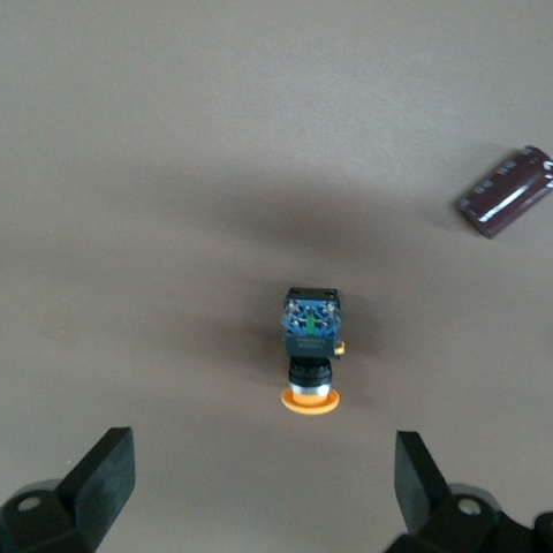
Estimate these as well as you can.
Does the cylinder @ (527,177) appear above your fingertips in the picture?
Yes.
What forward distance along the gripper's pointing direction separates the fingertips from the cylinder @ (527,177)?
~9.7 centimetres.
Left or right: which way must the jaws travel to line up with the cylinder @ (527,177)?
Right.
